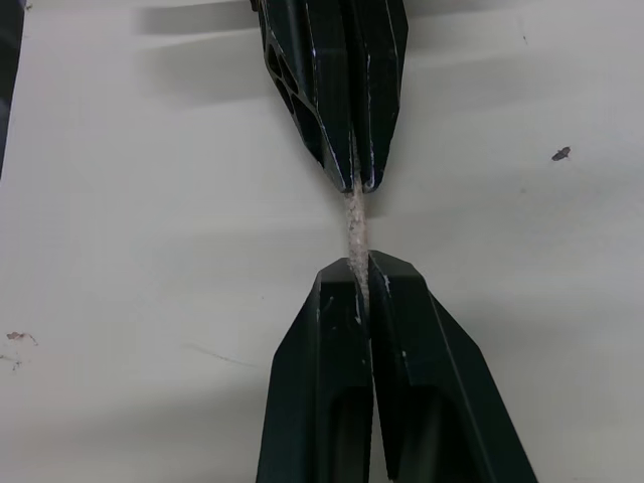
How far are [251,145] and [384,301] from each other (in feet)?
0.222

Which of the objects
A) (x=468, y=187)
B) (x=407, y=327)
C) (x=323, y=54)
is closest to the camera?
(x=407, y=327)

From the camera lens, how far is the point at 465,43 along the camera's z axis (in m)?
0.134

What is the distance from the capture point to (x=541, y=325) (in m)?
0.101

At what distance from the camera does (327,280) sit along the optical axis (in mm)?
76

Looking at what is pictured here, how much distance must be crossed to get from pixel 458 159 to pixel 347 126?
45 millimetres

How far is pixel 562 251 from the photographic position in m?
0.109

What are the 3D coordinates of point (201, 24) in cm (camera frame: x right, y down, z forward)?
(-4.1, -7.4, 13.5)

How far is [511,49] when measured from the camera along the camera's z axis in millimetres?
135

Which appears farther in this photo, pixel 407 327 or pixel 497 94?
pixel 497 94

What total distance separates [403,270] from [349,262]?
0.017m

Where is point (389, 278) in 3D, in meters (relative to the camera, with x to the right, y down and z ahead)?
(0.013, 0.008, 0.077)

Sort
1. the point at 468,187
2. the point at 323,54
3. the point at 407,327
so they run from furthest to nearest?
the point at 468,187 → the point at 323,54 → the point at 407,327

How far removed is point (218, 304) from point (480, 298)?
0.068m

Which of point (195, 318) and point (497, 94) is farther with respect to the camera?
point (497, 94)

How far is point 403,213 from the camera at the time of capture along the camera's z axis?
109mm

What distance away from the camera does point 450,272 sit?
10.4 cm

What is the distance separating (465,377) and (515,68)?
115mm

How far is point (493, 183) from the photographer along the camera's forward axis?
0.116 metres

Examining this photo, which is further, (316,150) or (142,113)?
(142,113)

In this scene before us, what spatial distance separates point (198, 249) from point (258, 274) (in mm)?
18

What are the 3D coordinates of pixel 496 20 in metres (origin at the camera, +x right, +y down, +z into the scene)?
(0.063, -0.078, 0.140)

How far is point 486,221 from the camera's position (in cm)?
11.1
